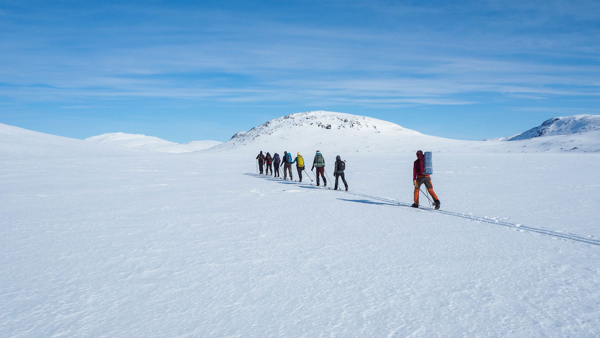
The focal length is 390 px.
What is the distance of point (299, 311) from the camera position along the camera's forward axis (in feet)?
12.9

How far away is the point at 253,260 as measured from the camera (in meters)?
5.60

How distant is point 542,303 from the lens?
4.05 metres

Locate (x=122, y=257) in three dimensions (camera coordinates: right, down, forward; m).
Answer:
(-2.67, 1.33, 5.83)

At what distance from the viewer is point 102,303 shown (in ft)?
13.6

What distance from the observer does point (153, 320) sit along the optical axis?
12.3 ft

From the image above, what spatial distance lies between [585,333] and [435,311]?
128 cm

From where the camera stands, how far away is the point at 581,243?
6.46 meters

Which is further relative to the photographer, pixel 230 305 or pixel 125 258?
pixel 125 258

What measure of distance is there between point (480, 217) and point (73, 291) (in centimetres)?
818

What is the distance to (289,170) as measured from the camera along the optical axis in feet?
67.4

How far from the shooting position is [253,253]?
599 cm

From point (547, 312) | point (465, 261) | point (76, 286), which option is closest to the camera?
point (547, 312)

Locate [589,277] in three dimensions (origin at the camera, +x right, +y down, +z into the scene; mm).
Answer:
(3614, 1357, 4836)

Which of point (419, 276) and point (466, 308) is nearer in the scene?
point (466, 308)

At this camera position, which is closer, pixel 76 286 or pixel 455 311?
pixel 455 311

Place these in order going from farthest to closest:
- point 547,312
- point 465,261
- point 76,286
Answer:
1. point 465,261
2. point 76,286
3. point 547,312

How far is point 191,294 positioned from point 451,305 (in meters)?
2.82

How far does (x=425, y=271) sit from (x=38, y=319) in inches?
174

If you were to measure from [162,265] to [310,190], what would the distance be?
10.0 m

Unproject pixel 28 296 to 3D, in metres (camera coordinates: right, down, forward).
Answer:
(-3.06, 1.44, 4.37)

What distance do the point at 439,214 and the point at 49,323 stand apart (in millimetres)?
8143

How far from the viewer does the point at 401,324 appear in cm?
364
